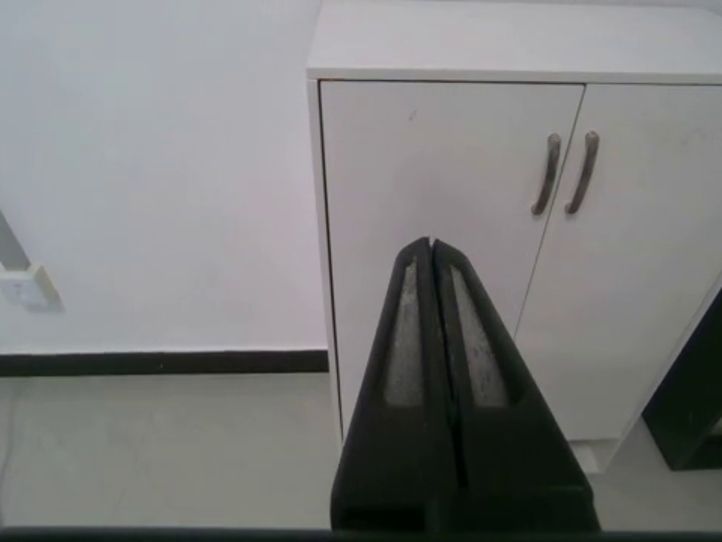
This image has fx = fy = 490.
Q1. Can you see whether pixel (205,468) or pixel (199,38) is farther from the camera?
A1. Between pixel (199,38) and pixel (205,468), the one that lies farther from the camera is pixel (205,468).

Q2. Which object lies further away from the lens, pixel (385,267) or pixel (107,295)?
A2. Looking at pixel (385,267) and pixel (107,295), the one further back is pixel (107,295).

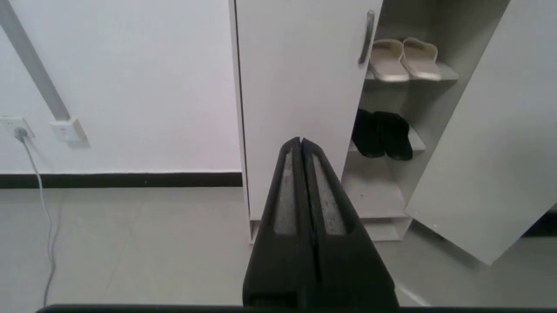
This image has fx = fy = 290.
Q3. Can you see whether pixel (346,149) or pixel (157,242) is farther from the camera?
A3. Between pixel (157,242) and pixel (346,149), the one that lies farther from the camera is pixel (157,242).

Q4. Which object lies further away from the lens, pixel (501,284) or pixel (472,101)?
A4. Looking at pixel (501,284) and pixel (472,101), the one further back is pixel (501,284).

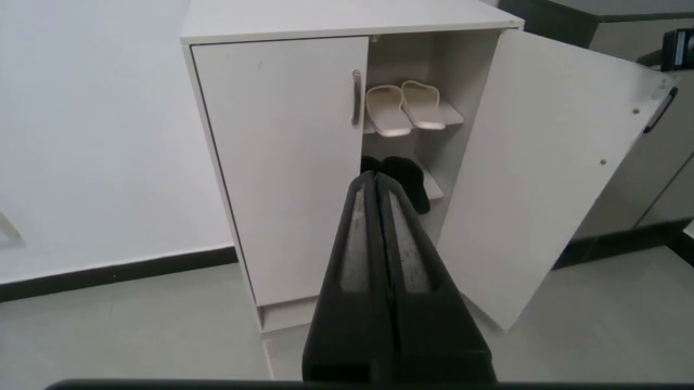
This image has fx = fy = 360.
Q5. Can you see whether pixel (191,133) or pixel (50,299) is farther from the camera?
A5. Between pixel (50,299) and pixel (191,133), the one that lies farther from the camera is pixel (50,299).

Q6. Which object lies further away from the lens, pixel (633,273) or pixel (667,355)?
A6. Looking at pixel (633,273) and pixel (667,355), the one further back is pixel (633,273).

